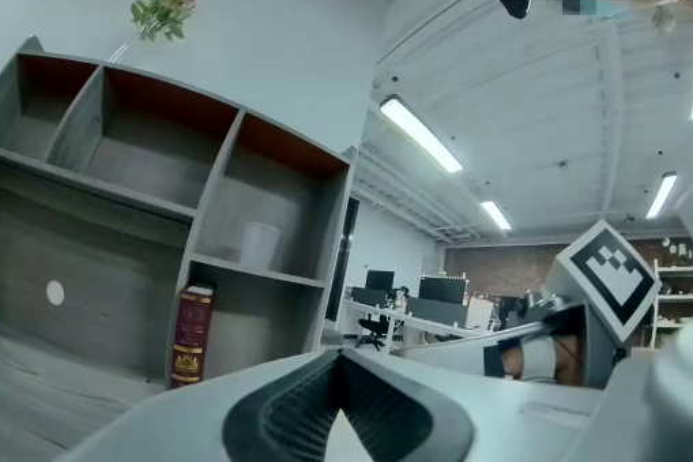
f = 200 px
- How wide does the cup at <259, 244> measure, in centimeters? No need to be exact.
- 6 cm or so.
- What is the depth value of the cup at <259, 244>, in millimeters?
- It's about 347 mm away.
